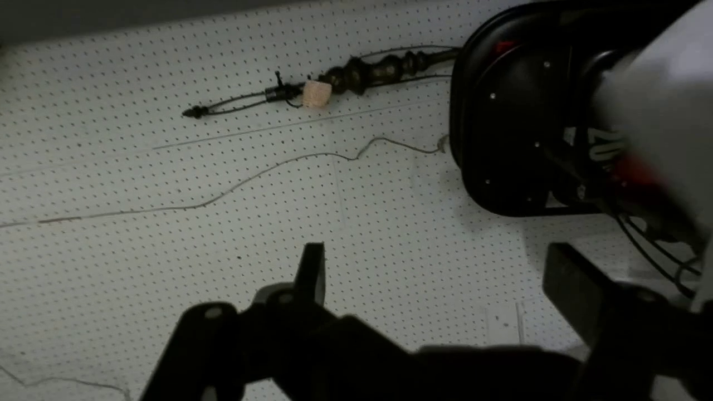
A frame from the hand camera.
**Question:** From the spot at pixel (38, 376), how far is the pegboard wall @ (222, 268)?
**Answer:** ~35.7 centimeters.

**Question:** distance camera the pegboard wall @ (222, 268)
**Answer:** ~62.6 centimeters.

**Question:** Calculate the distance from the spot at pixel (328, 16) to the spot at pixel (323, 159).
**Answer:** ~18.6 centimeters.

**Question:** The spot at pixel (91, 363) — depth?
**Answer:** ~66.2 centimeters.

